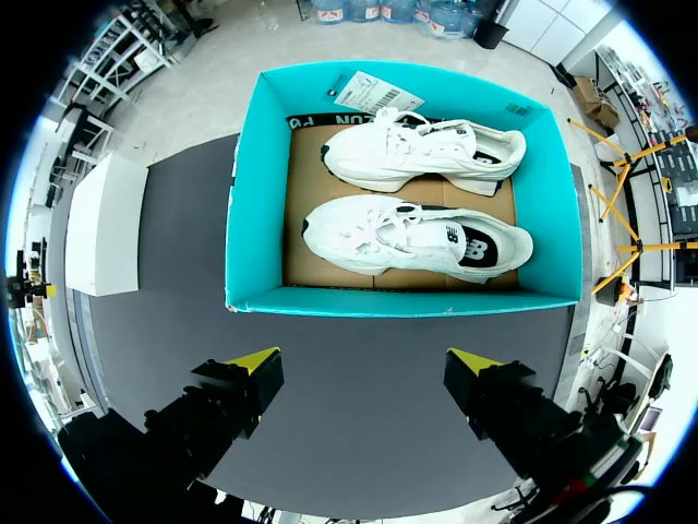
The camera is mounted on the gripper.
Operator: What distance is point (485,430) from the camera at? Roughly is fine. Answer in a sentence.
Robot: It's about 6 centimeters away.
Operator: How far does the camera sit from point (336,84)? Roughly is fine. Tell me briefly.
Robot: About 23 centimeters from the camera.
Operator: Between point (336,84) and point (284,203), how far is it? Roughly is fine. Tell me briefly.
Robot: About 19 centimeters.
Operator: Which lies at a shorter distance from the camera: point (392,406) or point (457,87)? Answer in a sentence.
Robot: The closer one is point (457,87).
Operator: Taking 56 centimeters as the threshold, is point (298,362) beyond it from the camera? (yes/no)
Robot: No.
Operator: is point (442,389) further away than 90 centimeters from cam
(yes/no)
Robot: No.
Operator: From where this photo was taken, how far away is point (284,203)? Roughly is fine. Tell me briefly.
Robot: Approximately 33 centimeters.
